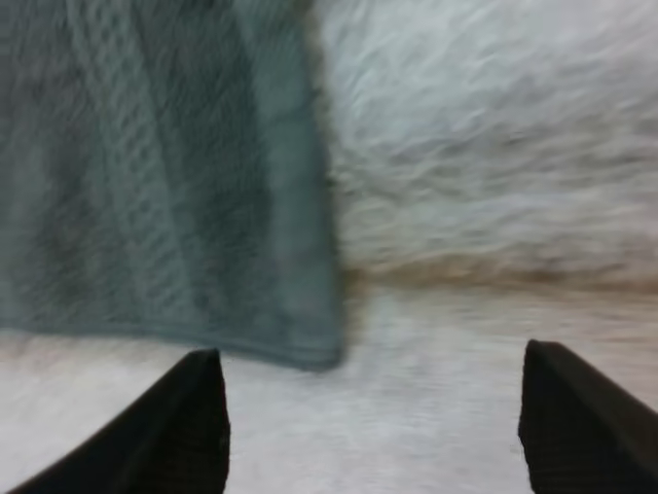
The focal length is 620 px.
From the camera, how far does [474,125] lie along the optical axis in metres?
0.139

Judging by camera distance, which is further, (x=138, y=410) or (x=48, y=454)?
(x=48, y=454)

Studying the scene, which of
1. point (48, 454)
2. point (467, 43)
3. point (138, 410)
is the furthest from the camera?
point (48, 454)

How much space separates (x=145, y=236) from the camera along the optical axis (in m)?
0.203

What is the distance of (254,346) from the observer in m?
0.196

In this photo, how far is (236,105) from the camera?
168 mm

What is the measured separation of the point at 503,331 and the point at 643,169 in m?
0.049

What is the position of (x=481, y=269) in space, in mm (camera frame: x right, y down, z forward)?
(35, 3, 151)

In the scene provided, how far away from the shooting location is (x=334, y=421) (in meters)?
0.191

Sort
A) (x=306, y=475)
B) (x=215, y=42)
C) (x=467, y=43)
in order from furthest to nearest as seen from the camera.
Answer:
(x=306, y=475) → (x=215, y=42) → (x=467, y=43)

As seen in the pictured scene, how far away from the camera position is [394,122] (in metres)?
0.148

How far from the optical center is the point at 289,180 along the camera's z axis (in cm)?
16.8

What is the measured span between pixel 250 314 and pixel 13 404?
0.513 ft

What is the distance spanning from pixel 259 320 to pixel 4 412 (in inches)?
6.67

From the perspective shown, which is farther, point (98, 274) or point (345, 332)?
point (98, 274)

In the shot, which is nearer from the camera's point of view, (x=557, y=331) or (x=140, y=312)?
(x=557, y=331)

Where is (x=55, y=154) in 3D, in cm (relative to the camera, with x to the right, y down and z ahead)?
(-9.3, -3.4, 21.0)

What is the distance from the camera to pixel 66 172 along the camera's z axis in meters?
0.210

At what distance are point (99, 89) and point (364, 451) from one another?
13.5 cm

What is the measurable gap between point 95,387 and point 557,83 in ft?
0.667

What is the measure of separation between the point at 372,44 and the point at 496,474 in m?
0.114

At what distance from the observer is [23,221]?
0.760 feet

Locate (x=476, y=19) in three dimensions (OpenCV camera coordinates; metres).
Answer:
(0.029, -0.049, 0.131)
